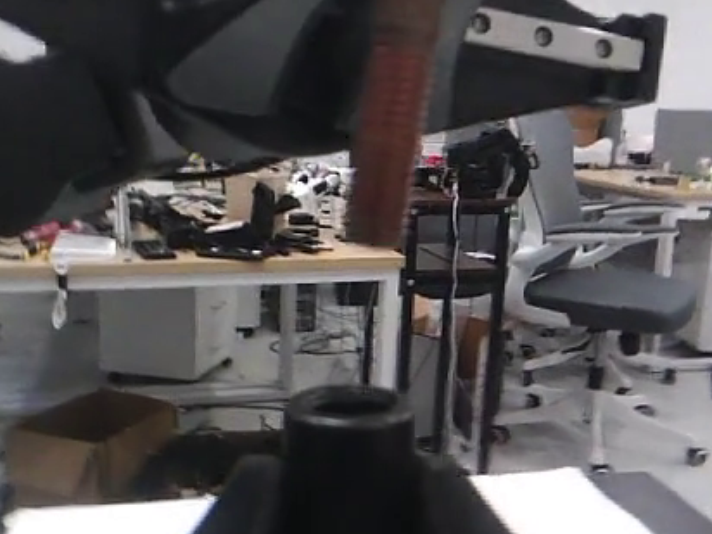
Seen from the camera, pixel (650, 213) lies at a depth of 10.5 feet.
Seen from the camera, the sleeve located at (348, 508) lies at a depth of 0.3 feet.
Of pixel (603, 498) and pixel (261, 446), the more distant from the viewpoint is pixel (261, 446).
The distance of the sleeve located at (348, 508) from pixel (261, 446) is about 6.9 feet.
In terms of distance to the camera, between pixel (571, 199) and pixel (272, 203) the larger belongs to pixel (571, 199).
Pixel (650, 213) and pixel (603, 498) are 8.6 feet apart.
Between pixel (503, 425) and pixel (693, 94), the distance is 9.2 feet.
